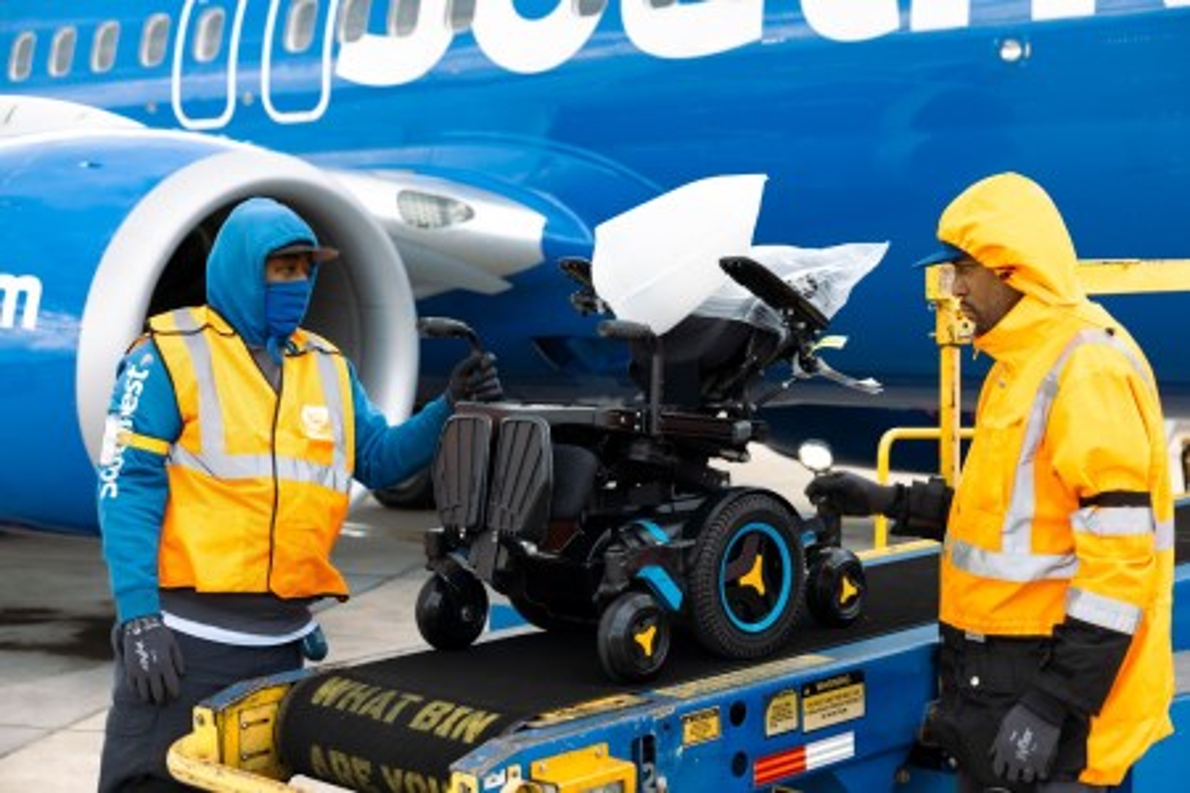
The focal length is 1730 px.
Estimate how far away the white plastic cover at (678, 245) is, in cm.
288.5
